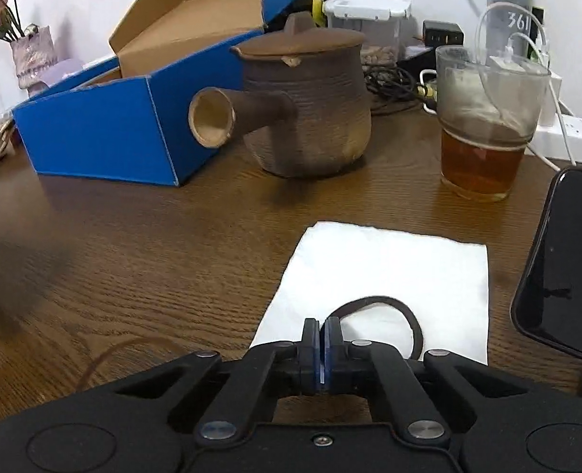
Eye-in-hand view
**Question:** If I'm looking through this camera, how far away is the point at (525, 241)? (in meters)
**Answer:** 0.190

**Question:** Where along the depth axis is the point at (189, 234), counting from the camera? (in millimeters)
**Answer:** 243

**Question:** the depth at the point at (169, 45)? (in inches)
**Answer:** 17.7

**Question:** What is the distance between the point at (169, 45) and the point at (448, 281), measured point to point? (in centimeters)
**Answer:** 49.2

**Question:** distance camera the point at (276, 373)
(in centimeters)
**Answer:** 9.0

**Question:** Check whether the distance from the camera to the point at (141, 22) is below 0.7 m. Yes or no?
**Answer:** Yes

